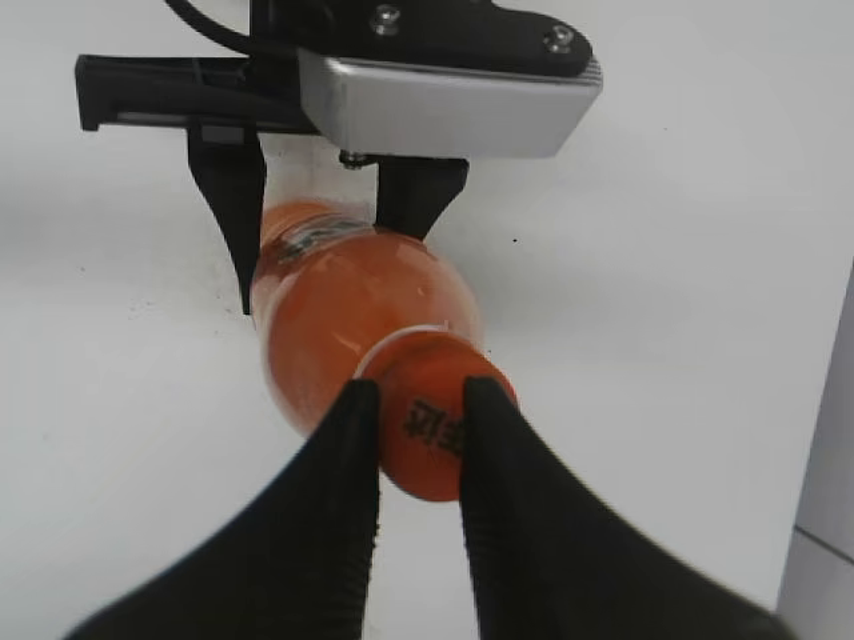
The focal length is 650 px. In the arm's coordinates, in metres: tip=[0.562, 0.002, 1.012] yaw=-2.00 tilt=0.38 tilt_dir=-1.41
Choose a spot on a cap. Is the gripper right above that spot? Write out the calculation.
Cap: pixel (427, 440)
Going straight down, the gripper lands at: (423, 432)
Offset right in the image ≈ -0.002 m
Offset up in the image ≈ 0.002 m
Image right, in the arm's axes = (cos(yaw), sin(yaw)) = (cos(-2.00), sin(-2.00)) = (-0.416, -0.909)
Image up, in the arm's axes = (-sin(yaw), cos(yaw)) = (0.909, -0.416)
Move = offset right * image right + offset up * image up = -0.002 * (-0.416, -0.909) + 0.002 * (0.909, -0.416) = (0.003, 0.001) m
Goal = tip + move = (0.562, 0.002) + (0.003, 0.001) = (0.565, 0.003) m
Length of the move = sqrt(0.003^2 + 0.001^2) = 0.003 m
Lined up (within 0.02 m)? 0.003 < 0.02, so yes
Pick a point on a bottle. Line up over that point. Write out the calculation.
Bottle: pixel (347, 320)
Going straight down, the gripper lands at: (423, 432)
Offset right in the image ≈ -0.007 m
Offset up in the image ≈ 0.015 m
Image right, in the arm's axes = (cos(yaw), sin(yaw)) = (cos(-2.00), sin(-2.00)) = (-0.416, -0.909)
Image up, in the arm's axes = (-sin(yaw), cos(yaw)) = (0.909, -0.416)
Move = offset right * image right + offset up * image up = -0.007 * (-0.416, -0.909) + 0.015 * (0.909, -0.416) = (0.017, 0.000) m
Goal = tip + move = (0.562, 0.002) + (0.017, 0.000) = (0.579, 0.002) m
Length of the move = sqrt(0.017^2 + 0.000^2) = 0.017 m
Lined up before moving (within 0.02 m)? 0.017 < 0.02, so yes
